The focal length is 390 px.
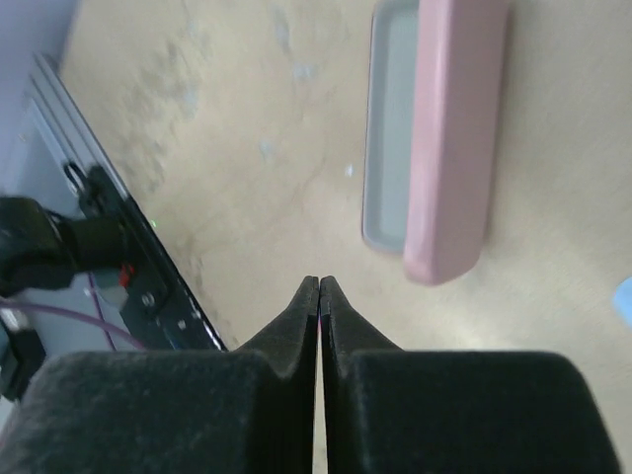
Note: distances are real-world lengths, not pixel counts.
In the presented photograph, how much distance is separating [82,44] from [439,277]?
51.9 cm

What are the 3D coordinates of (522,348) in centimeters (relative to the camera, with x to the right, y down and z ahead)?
(12.3, 6.5, 23.7)

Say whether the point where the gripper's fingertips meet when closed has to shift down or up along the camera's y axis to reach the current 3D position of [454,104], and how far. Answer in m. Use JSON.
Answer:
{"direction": "up", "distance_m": 0.078}

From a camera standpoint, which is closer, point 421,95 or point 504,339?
point 421,95

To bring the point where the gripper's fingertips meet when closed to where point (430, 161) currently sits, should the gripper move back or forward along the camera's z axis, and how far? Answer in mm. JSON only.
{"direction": "forward", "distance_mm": 29}

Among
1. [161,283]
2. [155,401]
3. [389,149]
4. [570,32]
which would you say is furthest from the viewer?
[161,283]

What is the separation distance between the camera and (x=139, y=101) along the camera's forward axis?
1.384 ft

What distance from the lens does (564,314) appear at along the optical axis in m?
0.222

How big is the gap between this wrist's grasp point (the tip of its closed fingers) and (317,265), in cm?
16.7

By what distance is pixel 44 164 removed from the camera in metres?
0.567

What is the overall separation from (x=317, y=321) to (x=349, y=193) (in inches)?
7.90

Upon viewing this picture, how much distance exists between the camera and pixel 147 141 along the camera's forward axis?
424 millimetres

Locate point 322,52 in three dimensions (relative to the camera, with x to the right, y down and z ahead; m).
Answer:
(0.000, -0.141, 0.287)

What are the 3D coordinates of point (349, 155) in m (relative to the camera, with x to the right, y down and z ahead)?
(0.019, -0.064, 0.286)

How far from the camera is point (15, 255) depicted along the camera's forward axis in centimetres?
33.8

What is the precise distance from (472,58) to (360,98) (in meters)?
0.104

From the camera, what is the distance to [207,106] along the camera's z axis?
36.2 centimetres

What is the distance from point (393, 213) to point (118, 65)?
37.3 cm

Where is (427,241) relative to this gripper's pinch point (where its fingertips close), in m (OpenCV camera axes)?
(0.053, -0.016, 0.043)

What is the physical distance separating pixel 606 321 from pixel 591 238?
0.047m

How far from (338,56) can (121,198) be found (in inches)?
12.52

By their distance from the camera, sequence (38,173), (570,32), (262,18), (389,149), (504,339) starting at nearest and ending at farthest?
(570,32), (504,339), (389,149), (262,18), (38,173)

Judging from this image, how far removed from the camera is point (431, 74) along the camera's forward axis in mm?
166

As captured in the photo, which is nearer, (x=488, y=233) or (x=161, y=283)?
(x=488, y=233)

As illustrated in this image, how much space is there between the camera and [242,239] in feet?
1.185

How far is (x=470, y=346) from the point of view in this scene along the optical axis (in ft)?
0.837

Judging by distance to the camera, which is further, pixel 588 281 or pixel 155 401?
pixel 588 281
